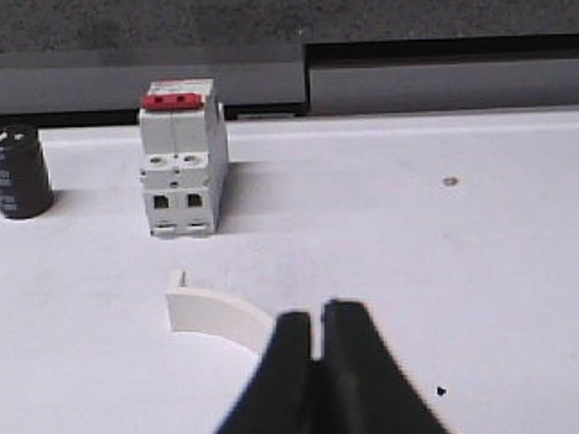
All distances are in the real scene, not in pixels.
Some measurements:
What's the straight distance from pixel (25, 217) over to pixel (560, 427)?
They're about 308 millimeters apart.
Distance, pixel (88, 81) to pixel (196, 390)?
Just about 271 millimeters.
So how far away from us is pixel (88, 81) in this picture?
Depth: 578 millimeters.
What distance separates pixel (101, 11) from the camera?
Somewhere near 541 millimeters.
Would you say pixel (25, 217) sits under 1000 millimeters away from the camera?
yes
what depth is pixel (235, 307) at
It's roughly 395 millimeters from the lens.
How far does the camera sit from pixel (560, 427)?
That's 347 millimeters.
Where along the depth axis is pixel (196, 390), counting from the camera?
Somewhere near 382 millimeters.
